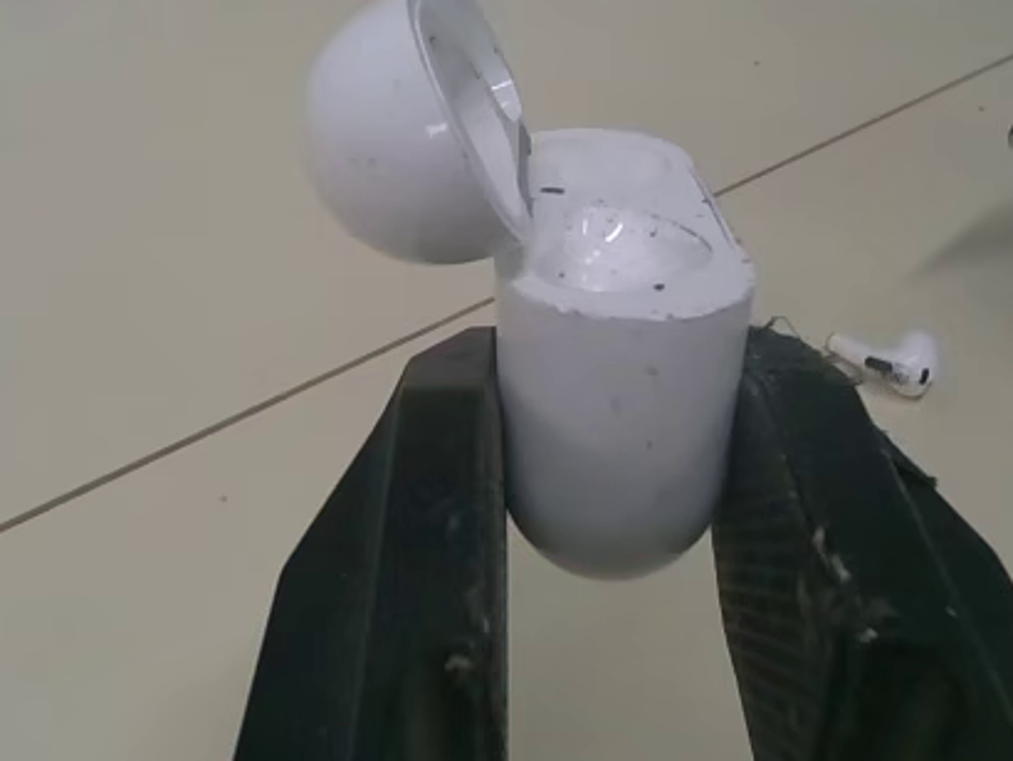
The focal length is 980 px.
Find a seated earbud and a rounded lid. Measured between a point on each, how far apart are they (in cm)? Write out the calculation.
Seated earbud: at (905, 369), depth ≈ 26.1 cm
Rounded lid: at (416, 117), depth ≈ 6.9 cm
Difference in the image plane ≈ 11.6 cm
Depth difference = 26.1 − 6.9 = 19.2 cm
Distance = √(difference in the image plane² + depth difference²) = √(11.6² + 19.2²) = 22.4 cm
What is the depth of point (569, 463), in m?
0.076
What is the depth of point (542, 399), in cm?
7.6
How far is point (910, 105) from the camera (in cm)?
43.4
